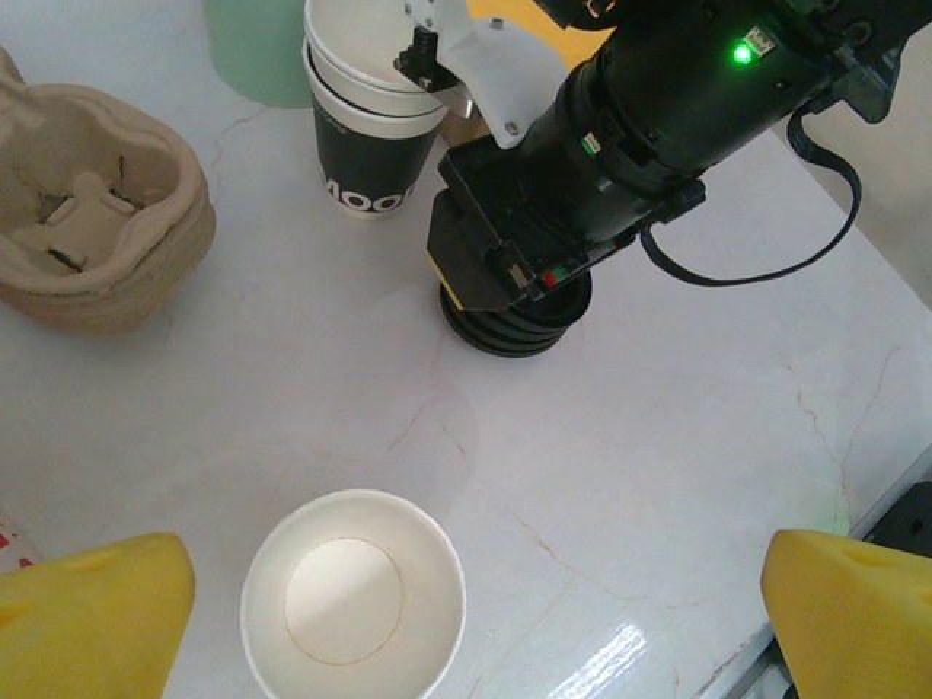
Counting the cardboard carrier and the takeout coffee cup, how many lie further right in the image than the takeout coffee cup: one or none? none
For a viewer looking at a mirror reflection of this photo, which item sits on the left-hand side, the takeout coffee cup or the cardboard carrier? the takeout coffee cup
